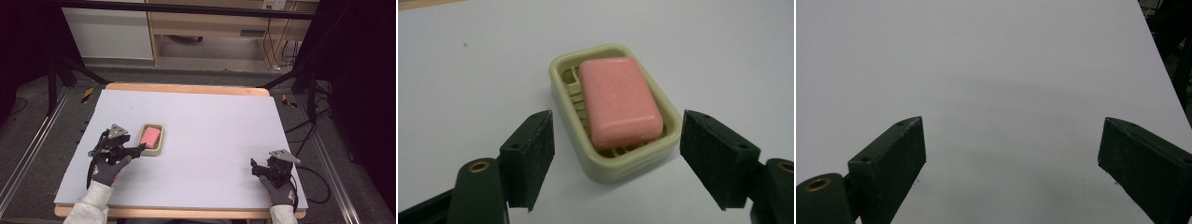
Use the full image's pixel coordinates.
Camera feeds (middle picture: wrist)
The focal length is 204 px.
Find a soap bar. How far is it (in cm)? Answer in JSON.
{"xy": [618, 100], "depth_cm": 15.4}
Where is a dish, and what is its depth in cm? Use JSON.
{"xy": [608, 168], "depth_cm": 14.1}
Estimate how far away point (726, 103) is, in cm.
21.4
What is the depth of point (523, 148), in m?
0.069
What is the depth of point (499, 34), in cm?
26.1
